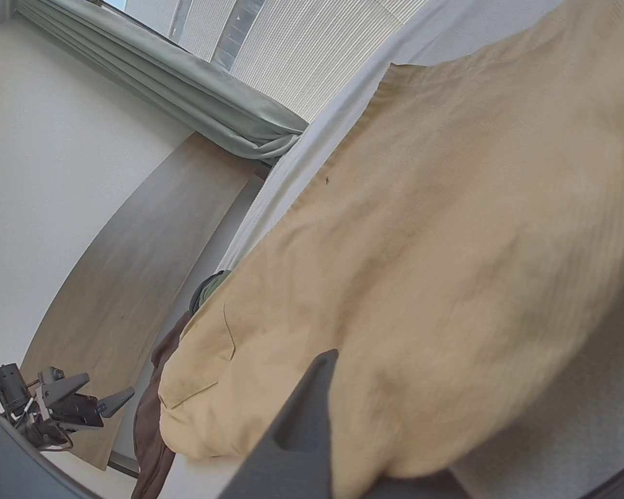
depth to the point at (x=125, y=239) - 0.85m
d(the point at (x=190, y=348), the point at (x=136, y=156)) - 1.21m
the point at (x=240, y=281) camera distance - 0.20m
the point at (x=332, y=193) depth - 0.20m
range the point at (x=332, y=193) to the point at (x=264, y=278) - 0.08m
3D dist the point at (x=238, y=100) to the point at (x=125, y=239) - 0.77m
